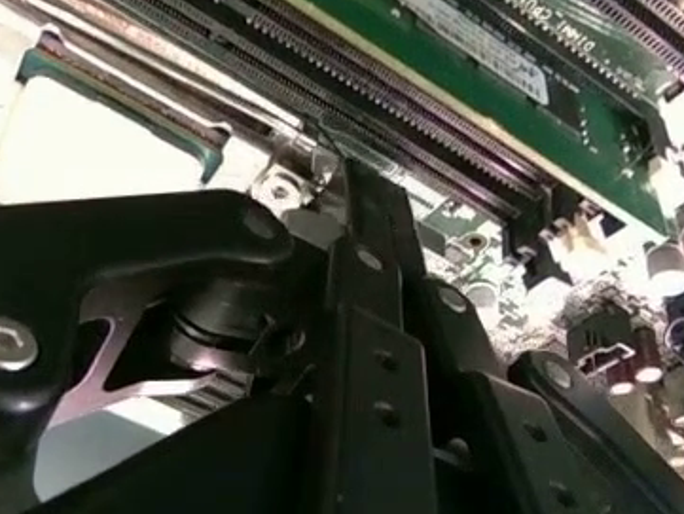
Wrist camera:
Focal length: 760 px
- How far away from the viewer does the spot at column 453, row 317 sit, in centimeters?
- The depth is 11.7 centimeters.
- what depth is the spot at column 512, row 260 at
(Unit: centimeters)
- Depth: 15.3 centimeters.
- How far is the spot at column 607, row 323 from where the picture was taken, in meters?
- 0.178 meters, roughly.
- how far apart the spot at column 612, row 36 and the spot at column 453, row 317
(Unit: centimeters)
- approx 5.6 centimeters
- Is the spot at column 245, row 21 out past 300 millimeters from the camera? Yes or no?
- no
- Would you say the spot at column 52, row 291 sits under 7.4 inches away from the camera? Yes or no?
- yes
